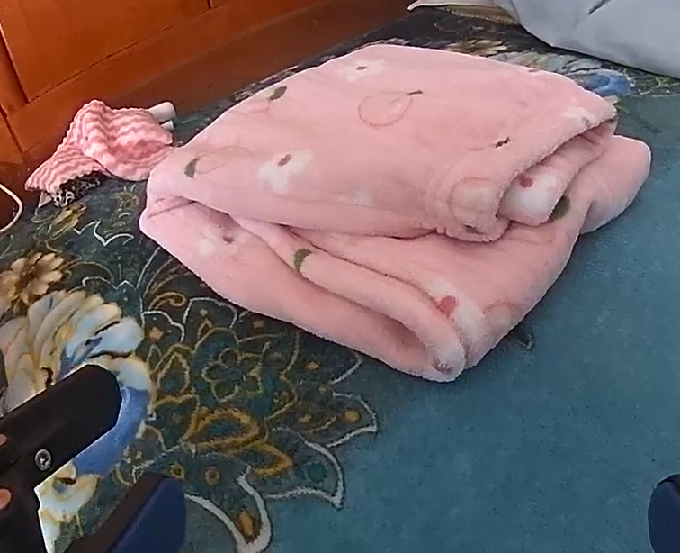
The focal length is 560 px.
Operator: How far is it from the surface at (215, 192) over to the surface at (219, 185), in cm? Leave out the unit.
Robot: 0.6
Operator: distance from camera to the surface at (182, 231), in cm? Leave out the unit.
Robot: 37.5
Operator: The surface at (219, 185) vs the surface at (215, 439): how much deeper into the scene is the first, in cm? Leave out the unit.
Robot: 7.5
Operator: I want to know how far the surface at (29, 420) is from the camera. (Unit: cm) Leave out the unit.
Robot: 11.7
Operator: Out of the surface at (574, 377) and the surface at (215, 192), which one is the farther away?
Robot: surface at (215, 192)
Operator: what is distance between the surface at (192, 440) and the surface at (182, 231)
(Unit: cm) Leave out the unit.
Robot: 15.9
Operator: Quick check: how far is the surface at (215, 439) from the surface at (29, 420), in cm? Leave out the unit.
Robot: 15.8
